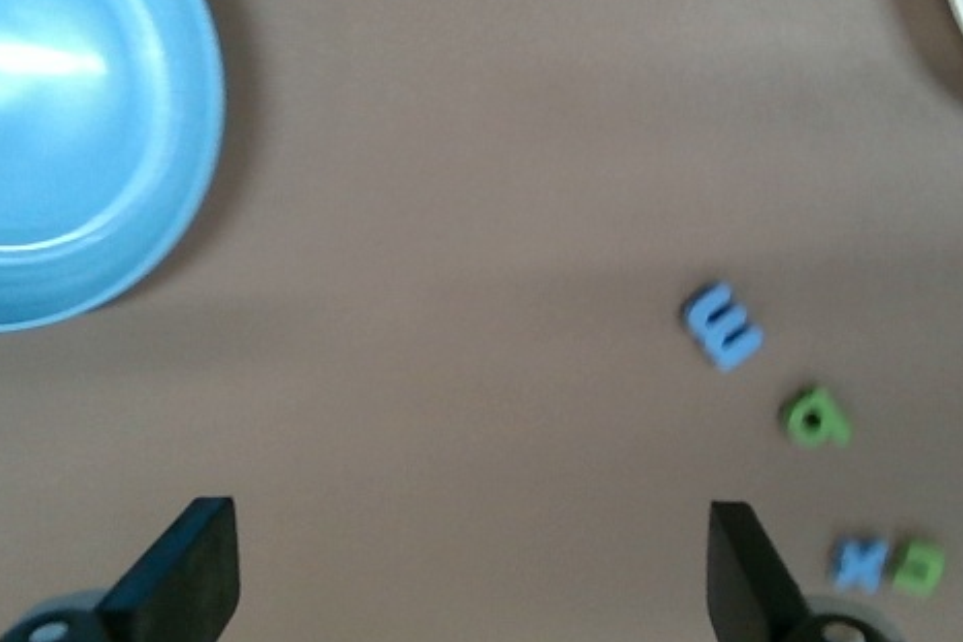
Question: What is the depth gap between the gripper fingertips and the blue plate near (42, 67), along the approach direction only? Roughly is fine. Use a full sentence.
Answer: For the fingertips to be even with the blue plate near (42, 67), the arm must advance 17cm.

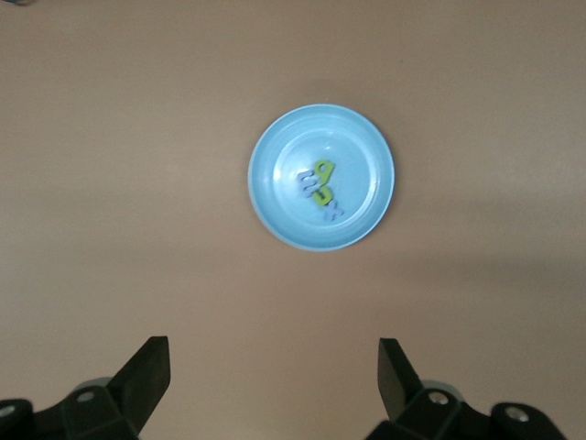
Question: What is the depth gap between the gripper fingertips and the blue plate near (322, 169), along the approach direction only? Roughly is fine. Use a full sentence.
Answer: For the fingertips to be even with the blue plate near (322, 169), the arm must advance 35cm.

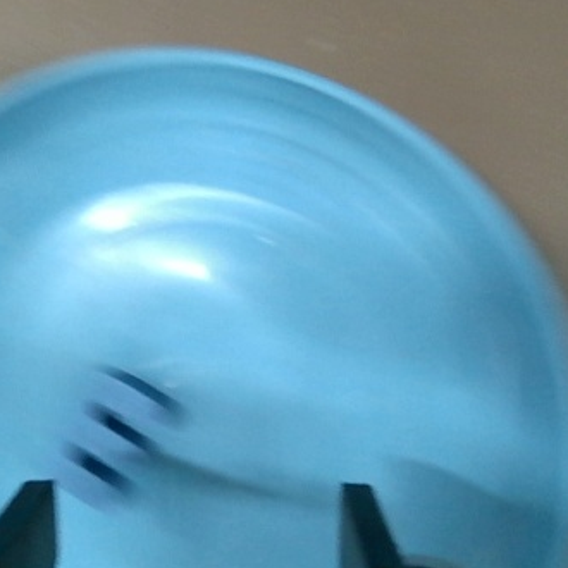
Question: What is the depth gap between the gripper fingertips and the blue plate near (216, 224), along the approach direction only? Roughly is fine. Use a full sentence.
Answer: For the fingertips to be even with the blue plate near (216, 224), the arm must advance 2cm.

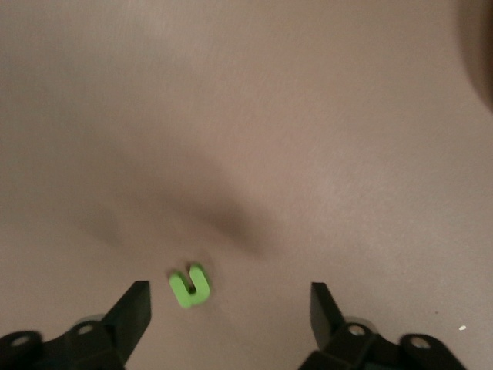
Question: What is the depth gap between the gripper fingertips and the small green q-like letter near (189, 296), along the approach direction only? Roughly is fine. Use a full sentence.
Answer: For the fingertips to be even with the small green q-like letter near (189, 296), the arm must advance 3cm.

